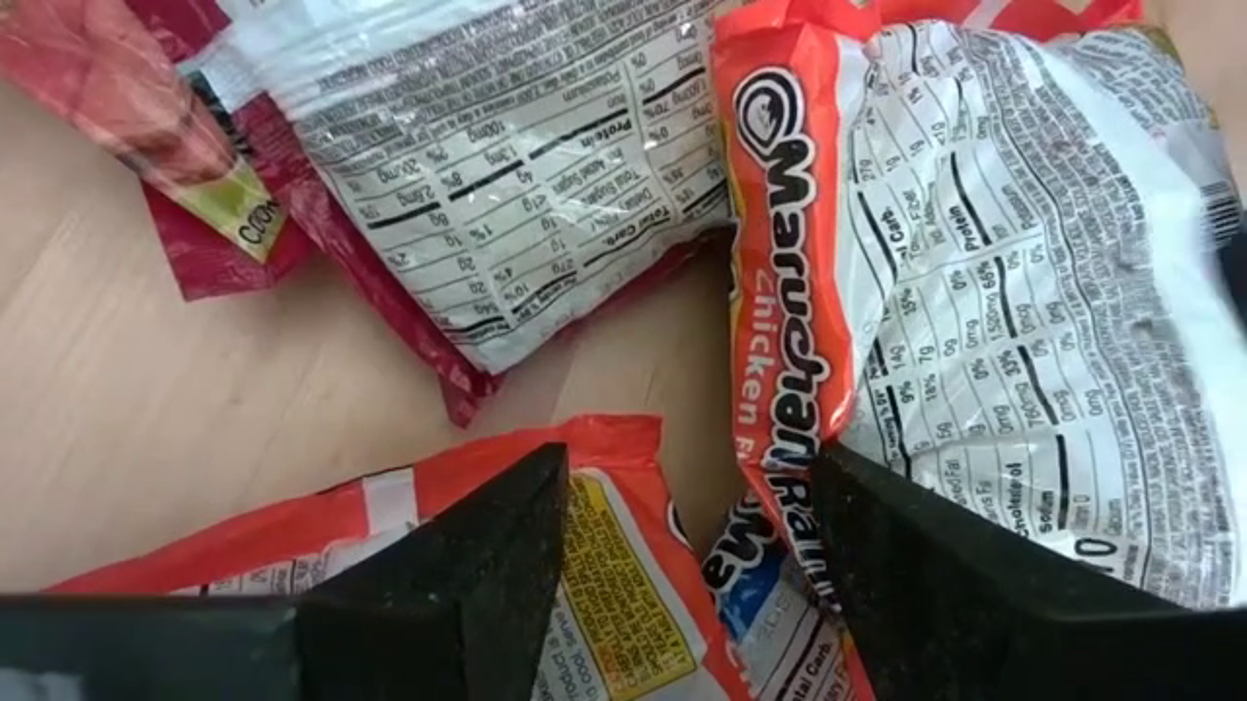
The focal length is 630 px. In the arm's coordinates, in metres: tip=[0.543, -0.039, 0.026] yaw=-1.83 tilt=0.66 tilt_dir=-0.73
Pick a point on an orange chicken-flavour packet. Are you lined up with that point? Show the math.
Orange chicken-flavour packet: at (955, 293)
Where the gripper would land if lowered vertically: (668, 470)
Error right in the picture ≈ 0.043 m
Error up in the picture ≈ 0.029 m
Picture right, in the arm's axes = (cos(yaw), sin(yaw)) = (cos(-1.83), sin(-1.83)) = (-0.256, -0.967)
Picture up, in the arm's axes = (-sin(yaw), cos(yaw)) = (0.967, -0.256)
Move = error right · picture right + error up · picture up = 0.043 · (-0.256, -0.967) + 0.029 · (0.967, -0.256) = (0.017, -0.049) m
New position = tip + move = (0.543, -0.039) + (0.017, -0.049) = (0.560, -0.088) m
Distance to move = √(0.017² + (-0.049)²) = 0.052 m
Lined up (within 0.02 m)? 0.052 ≥ 0.02, so no
